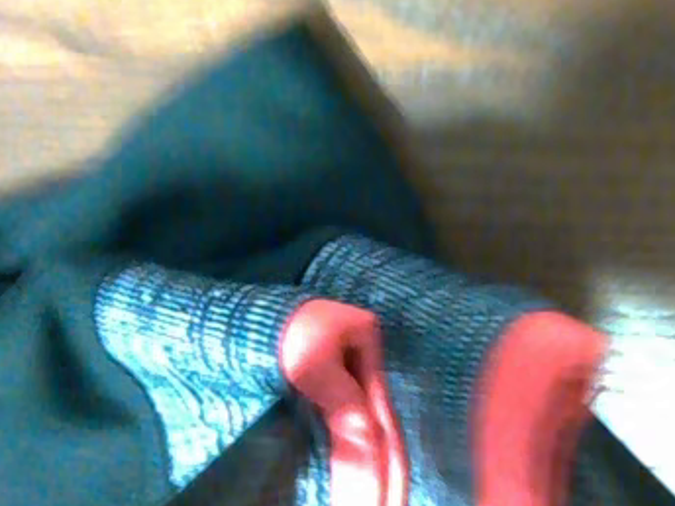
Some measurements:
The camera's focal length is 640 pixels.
**Question:** Follow the gripper's pointing line: does it get within 39 mm of the garment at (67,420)?
**Answer:** no

**Question:** Give me the depth of the garment. Answer in a sentence.
**Answer:** The z-distance from the camera to the garment is 145 mm.

